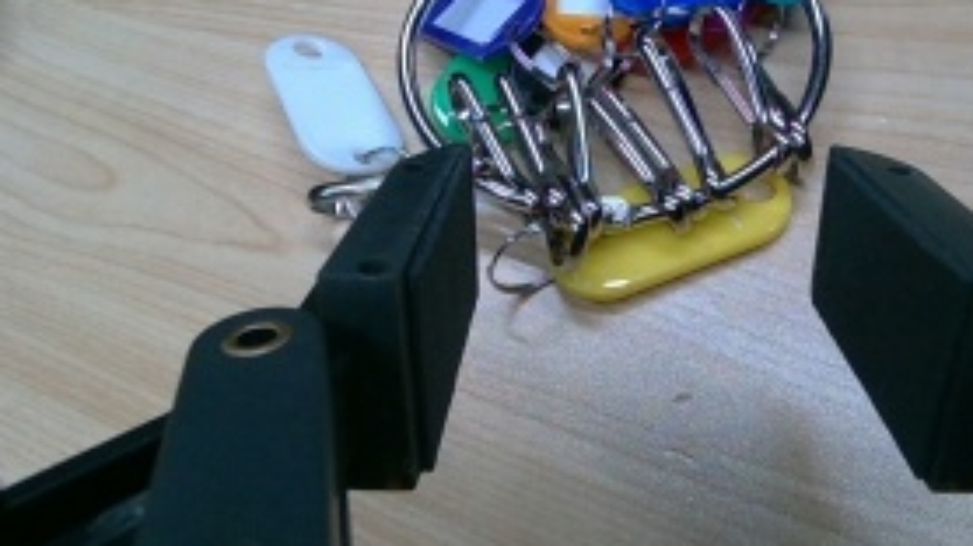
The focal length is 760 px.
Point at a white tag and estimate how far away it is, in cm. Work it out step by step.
Pixel: (348, 134)
Edge pixels: (291, 125), (372, 84)
Apparent size = √((372 - 291)² + (125 - 84)²) = 91 px
True size ≈ 2.0 cm
Depth = focal length · true size / apparent size = 760 · 2.0 / 91 = 16.7 cm
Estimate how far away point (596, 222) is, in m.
0.134
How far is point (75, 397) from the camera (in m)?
0.139
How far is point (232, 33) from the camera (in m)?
0.197
